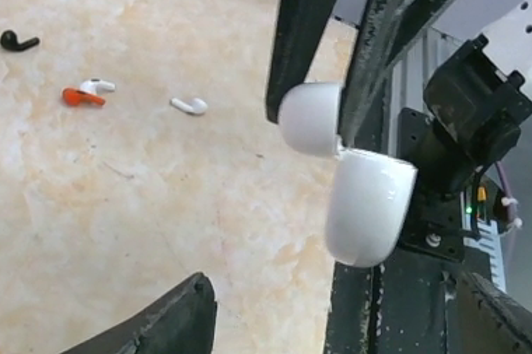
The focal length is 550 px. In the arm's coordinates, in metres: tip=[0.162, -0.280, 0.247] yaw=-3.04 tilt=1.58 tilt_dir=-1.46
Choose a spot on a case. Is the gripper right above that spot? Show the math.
Case: pixel (366, 203)
Going straight down, the gripper lands at: (336, 288)
Error right in the picture ~ -0.001 m
Error up in the picture ~ 0.008 m
Picture right, in the arm's axes = (cos(yaw), sin(yaw)) = (cos(-3.04), sin(-3.04)) = (-0.995, -0.101)
Picture up, in the arm's axes = (-sin(yaw), cos(yaw)) = (0.101, -0.995)
Move = error right * picture right + error up * picture up = -0.001 * (-0.995, -0.101) + 0.008 * (0.101, -0.995) = (0.002, -0.008) m
Goal = tip + move = (0.162, -0.280) + (0.002, -0.008) = (0.164, -0.288) m
Length of the move = sqrt(0.002**2 + (-0.008)**2) = 0.008 m
Lined up (within 0.02 m)? 0.008 < 0.02, so yes
